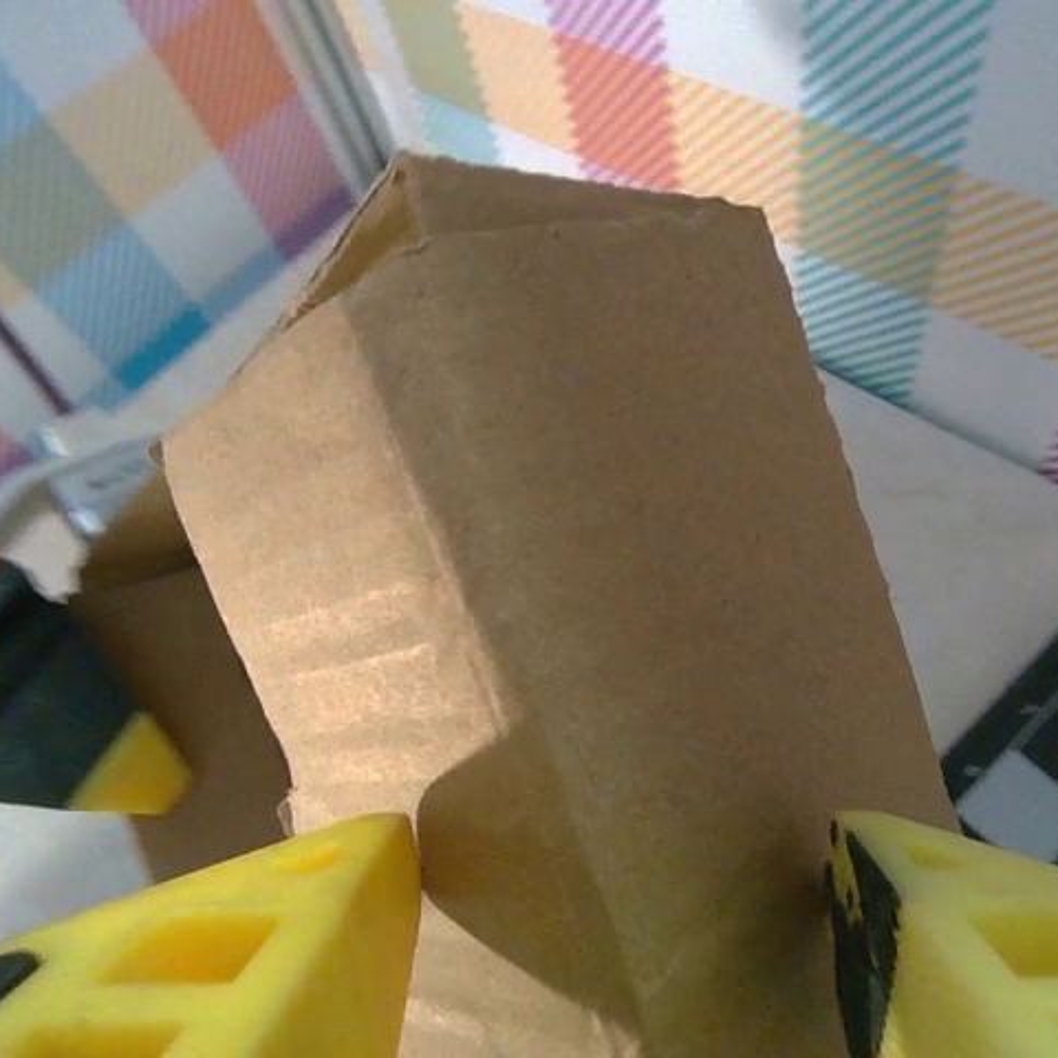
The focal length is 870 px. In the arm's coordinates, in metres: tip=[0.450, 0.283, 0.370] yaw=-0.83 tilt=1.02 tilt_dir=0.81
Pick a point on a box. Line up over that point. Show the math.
Box: pixel (523, 530)
Where the gripper would land: (618, 858)
Error right in the image ≈ -0.005 m
Error up in the image ≈ 0.022 m
Image right, in the arm's axes = (cos(yaw), sin(yaw)) = (cos(-0.83), sin(-0.83)) = (0.675, -0.738)
Image up, in the arm's axes = (-sin(yaw), cos(yaw)) = (0.738, 0.675)
Move = error right · image right + error up · image up = -0.005 · (0.675, -0.738) + 0.022 · (0.738, 0.675) = (0.013, 0.019) m
Goal = tip + move = (0.450, 0.283) + (0.013, 0.019) = (0.463, 0.302) m
Length of the move = √(0.013² + 0.019²) = 0.023 m
Lined up before the move (within 0.02 m)? 0.023 ≥ 0.02, so no
